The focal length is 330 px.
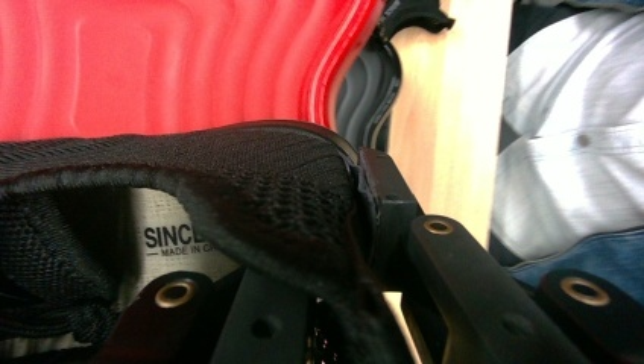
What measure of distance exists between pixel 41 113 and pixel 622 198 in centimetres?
57.5

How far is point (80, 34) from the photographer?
178 millimetres

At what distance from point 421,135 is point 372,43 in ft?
0.53

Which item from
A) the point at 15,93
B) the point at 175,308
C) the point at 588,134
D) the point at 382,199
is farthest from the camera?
the point at 588,134

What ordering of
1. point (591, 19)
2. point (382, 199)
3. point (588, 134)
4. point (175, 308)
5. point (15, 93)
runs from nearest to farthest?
point (175, 308) → point (382, 199) → point (15, 93) → point (588, 134) → point (591, 19)

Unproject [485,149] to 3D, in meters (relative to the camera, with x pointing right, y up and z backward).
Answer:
(0.234, 0.046, -0.465)

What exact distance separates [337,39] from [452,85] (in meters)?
0.33

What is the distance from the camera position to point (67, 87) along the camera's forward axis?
184 millimetres

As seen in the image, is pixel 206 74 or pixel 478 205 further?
pixel 478 205

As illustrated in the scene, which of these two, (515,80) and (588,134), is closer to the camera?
(588,134)

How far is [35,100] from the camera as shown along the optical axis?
183 mm

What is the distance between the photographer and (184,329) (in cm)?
5.6

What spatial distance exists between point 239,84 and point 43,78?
10.6 cm

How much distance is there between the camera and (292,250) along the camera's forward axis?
0.228ft

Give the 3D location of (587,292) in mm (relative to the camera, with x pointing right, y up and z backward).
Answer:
(51, -21, -62)

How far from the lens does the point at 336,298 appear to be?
0.06 m

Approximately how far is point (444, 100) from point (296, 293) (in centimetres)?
47.7

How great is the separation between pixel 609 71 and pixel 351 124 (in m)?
0.33

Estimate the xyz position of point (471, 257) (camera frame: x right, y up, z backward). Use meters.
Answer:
(0.032, -0.016, -0.069)

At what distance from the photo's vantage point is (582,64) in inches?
17.20

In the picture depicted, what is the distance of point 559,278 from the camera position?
0.06 meters

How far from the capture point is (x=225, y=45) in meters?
0.20

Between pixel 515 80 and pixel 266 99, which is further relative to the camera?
pixel 515 80
